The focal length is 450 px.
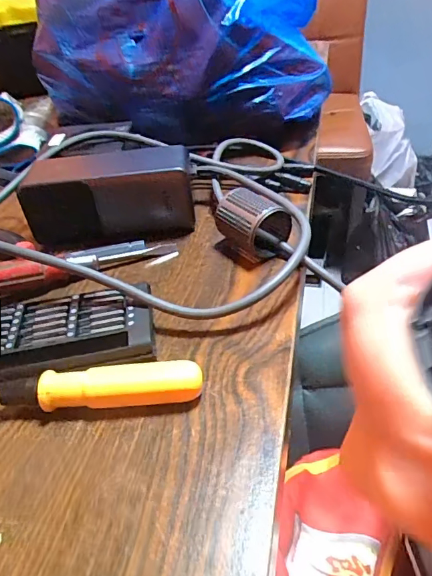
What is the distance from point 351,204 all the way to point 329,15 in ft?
1.777

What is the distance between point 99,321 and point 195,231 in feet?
0.414

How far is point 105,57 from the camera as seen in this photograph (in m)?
0.433

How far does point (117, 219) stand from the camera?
357 millimetres

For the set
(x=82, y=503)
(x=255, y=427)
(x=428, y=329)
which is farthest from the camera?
(x=255, y=427)

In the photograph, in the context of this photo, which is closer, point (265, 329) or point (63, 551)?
point (63, 551)

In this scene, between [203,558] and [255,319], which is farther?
[255,319]

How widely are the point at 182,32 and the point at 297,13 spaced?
5.49 inches

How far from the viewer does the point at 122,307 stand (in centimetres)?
27.6

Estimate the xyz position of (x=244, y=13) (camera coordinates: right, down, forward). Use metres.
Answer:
(0.025, -0.244, 0.404)

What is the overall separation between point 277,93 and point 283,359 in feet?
0.984

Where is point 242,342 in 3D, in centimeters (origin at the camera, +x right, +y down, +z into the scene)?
(1.5, 3.2, 26.4)

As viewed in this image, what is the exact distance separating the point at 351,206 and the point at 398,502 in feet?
4.231

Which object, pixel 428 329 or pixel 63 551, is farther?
pixel 63 551

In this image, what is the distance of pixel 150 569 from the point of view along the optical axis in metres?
0.174

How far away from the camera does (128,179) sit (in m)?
0.335

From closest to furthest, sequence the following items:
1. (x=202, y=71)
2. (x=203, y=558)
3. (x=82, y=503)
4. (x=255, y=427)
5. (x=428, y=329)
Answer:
(x=428, y=329) < (x=203, y=558) < (x=82, y=503) < (x=255, y=427) < (x=202, y=71)

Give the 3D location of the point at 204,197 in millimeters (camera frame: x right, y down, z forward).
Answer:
(-10, -83, 414)

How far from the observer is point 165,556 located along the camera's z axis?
0.177 metres

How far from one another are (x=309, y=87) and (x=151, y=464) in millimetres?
412

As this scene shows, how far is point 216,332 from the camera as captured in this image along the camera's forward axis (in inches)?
10.72

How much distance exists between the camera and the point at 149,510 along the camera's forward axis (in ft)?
0.629

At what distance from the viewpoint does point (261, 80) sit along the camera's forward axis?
1.441ft
